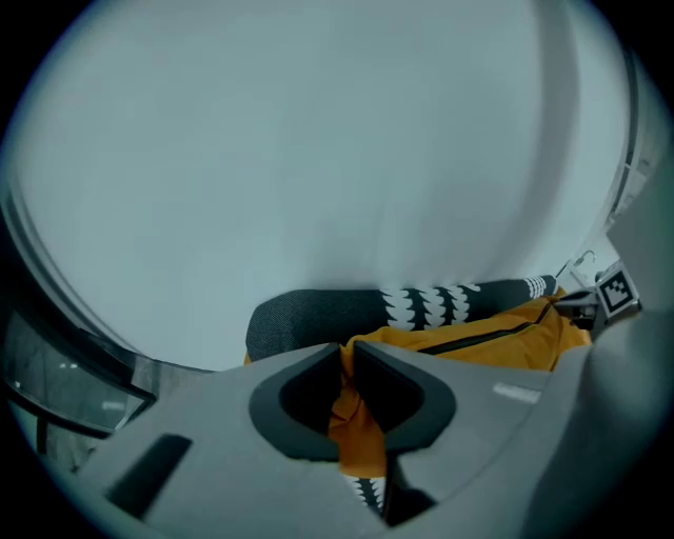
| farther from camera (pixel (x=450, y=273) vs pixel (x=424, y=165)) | pixel (x=450, y=273) |
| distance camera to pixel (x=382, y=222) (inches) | 7.0 |
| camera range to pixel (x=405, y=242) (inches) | 7.7 |
